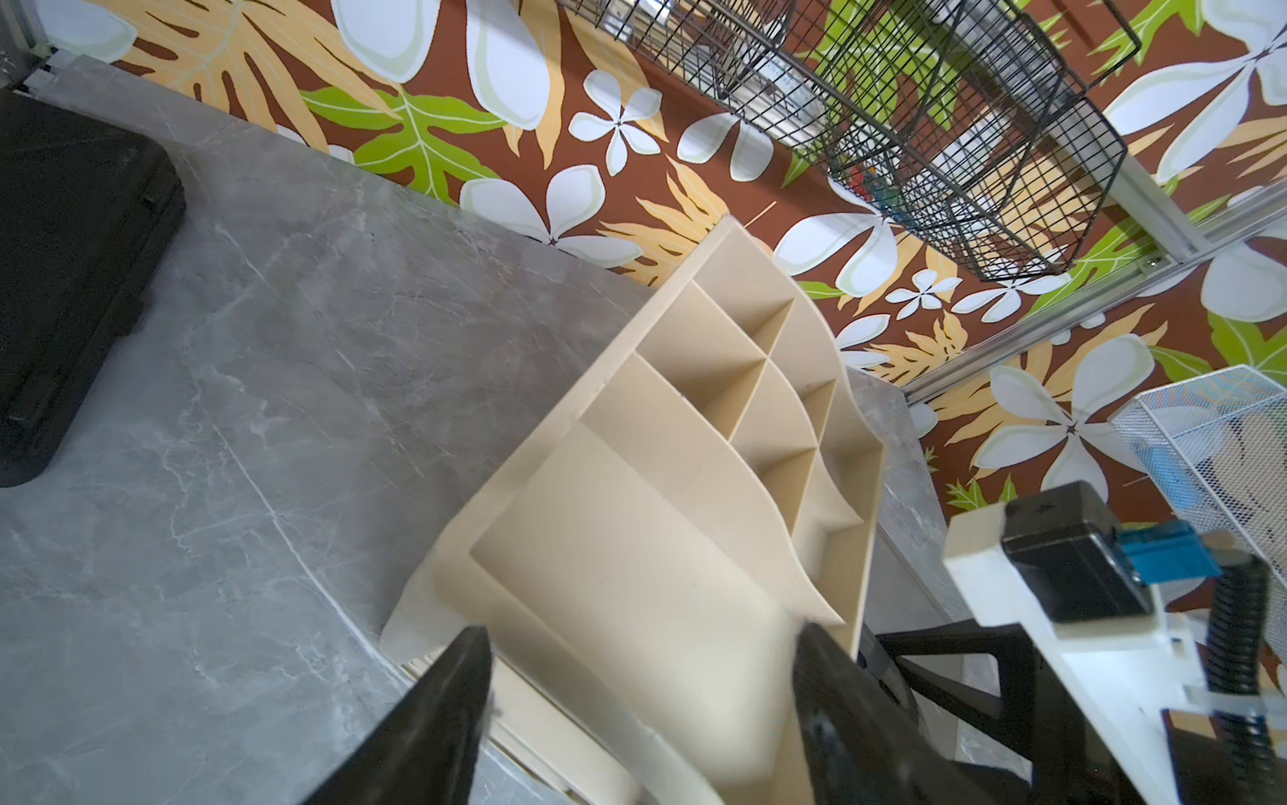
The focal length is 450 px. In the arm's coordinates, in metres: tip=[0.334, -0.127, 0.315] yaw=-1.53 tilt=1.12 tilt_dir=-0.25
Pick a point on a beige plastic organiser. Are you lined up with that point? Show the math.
Beige plastic organiser: pixel (667, 529)
Going straight down, the gripper lands at: (600, 661)
Gap right in the picture ≈ 0.052 m
Gap up in the picture ≈ 0.052 m
Picture right, in the arm's axes = (cos(yaw), sin(yaw)) = (cos(-1.53), sin(-1.53)) = (0.041, -0.999)
Picture up, in the arm's axes = (-sin(yaw), cos(yaw)) = (0.999, 0.041)
Move = gap right × picture right + gap up × picture up = 0.052 × (0.041, -0.999) + 0.052 × (0.999, 0.041) = (0.054, -0.050) m
New position = tip + move = (0.334, -0.127) + (0.054, -0.050) = (0.388, -0.177) m
Distance to move = √(0.054² + (-0.050)²) = 0.074 m
Lined up (within 0.02 m)? 0.074 ≥ 0.02, so no
